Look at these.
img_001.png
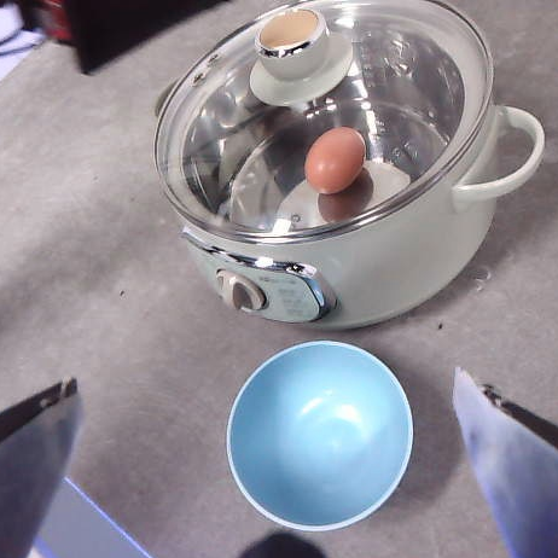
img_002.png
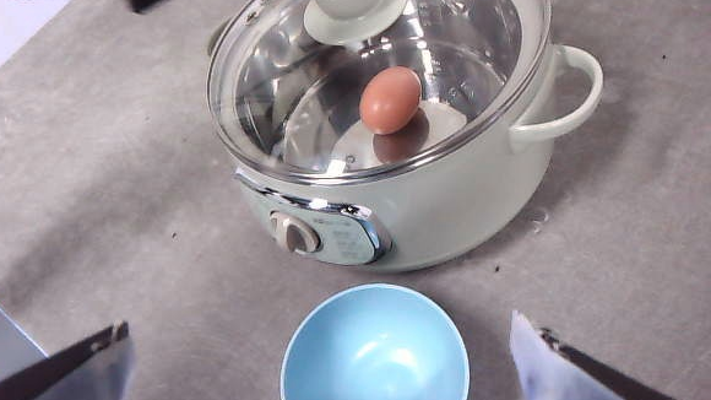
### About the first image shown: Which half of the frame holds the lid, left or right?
Right.

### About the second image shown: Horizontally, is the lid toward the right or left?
Right.

